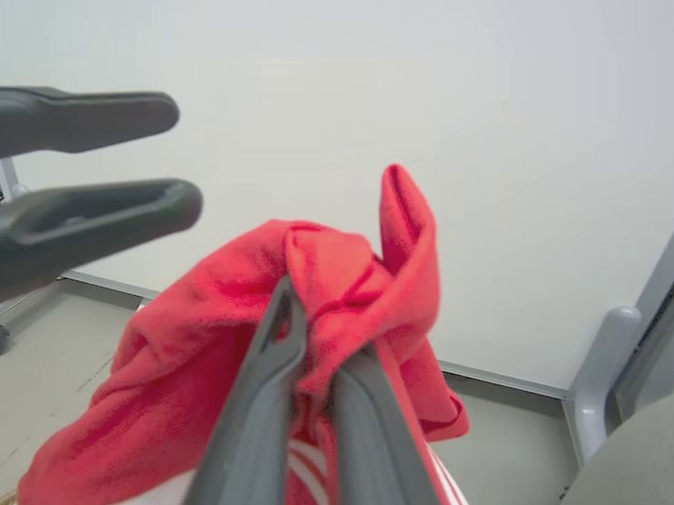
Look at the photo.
In camera coordinates, the spot at (670, 246) has a depth of 20.3 inches.
From the lens, the spot at (586, 108) is about 18.4 inches away.
The distance between the lens and the spot at (250, 35) is 20.2 inches.
The spot at (586, 108) lies at a distance from the spot at (670, 246) of about 7.7 inches.
